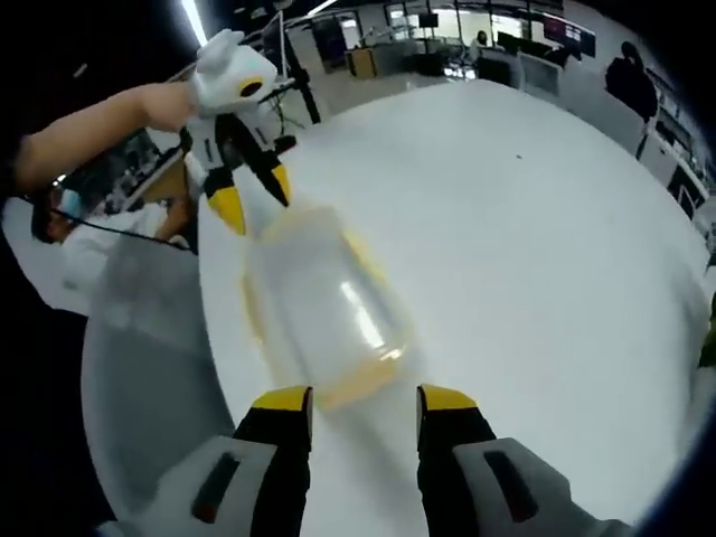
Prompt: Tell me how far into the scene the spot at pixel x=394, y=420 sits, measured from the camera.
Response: roughly 185 mm

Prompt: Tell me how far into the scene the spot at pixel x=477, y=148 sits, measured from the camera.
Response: roughly 367 mm

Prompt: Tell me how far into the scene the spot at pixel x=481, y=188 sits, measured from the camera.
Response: roughly 307 mm

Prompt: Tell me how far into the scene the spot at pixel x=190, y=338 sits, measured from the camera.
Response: roughly 277 mm

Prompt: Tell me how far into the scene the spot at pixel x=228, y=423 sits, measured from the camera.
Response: roughly 223 mm

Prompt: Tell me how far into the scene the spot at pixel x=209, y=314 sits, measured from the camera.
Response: roughly 296 mm

